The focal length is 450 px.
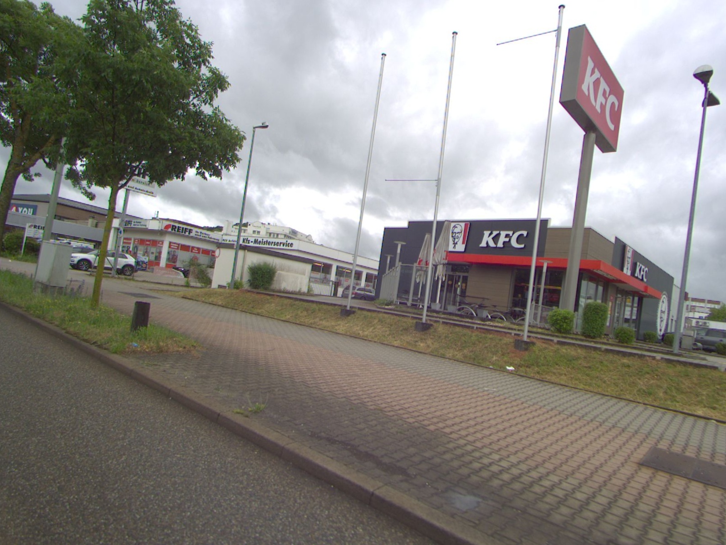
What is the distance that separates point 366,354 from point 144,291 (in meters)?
13.9

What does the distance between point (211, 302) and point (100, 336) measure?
35.9 ft

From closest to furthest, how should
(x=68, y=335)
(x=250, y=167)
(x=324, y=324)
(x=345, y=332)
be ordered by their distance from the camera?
(x=68, y=335) → (x=345, y=332) → (x=324, y=324) → (x=250, y=167)

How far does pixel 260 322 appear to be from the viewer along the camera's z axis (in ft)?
43.6

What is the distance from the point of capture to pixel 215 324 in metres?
11.7

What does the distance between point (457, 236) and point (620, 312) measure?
11.3m

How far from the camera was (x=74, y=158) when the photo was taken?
9.73 m

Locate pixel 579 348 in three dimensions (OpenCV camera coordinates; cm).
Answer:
(508, 172, 1017)

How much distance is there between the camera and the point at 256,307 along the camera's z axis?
16700 millimetres

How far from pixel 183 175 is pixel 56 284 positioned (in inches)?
163

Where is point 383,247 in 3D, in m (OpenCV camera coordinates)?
(1.51, -1.74, 32.49)

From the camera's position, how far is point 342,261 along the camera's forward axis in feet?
146

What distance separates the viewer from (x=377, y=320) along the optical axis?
1364 cm

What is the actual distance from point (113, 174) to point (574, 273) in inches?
690

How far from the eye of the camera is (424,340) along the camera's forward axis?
474 inches

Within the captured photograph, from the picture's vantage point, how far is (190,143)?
9434 mm

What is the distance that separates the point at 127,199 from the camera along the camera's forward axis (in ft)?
85.3

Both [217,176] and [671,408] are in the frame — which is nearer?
[671,408]

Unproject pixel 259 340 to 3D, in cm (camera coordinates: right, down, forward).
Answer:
(-224, 143, 988)

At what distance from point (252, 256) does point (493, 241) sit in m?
13.8

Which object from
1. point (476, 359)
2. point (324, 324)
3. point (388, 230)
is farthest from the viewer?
point (388, 230)

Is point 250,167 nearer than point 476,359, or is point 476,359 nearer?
point 476,359

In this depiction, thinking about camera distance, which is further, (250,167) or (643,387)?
(250,167)
